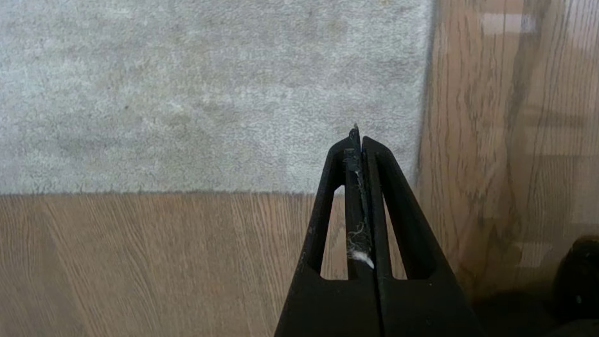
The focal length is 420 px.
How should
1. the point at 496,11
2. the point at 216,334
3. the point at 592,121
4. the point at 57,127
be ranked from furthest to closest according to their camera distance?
the point at 216,334 → the point at 57,127 → the point at 592,121 → the point at 496,11

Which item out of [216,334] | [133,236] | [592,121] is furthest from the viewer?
[216,334]

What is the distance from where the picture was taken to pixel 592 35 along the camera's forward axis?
16.41 inches

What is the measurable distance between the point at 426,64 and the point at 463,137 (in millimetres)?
100

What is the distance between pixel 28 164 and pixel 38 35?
16.5 centimetres

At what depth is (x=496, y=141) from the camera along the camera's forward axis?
0.473m

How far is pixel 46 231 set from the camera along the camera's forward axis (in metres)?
0.581

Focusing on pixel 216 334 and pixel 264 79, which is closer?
pixel 264 79

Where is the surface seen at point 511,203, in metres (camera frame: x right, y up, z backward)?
(0.265, -0.044, -0.502)

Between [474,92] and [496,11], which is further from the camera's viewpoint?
[474,92]

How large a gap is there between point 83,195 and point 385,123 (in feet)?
1.283

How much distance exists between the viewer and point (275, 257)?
0.559 metres

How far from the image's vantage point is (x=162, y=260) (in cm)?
57.6

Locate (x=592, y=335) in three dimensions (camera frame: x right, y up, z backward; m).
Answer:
(0.255, -0.145, -0.342)

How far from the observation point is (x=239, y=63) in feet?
1.478

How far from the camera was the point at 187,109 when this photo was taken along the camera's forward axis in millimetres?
476

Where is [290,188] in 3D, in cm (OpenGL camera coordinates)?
(-1.1, -2.4, -49.7)

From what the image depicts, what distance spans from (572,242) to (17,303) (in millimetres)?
805

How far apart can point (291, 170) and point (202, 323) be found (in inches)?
11.51

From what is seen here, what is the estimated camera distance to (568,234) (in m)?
0.512

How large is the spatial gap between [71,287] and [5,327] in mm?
165

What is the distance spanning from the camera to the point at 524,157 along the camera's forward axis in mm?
477

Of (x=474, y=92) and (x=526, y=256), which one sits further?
(x=526, y=256)
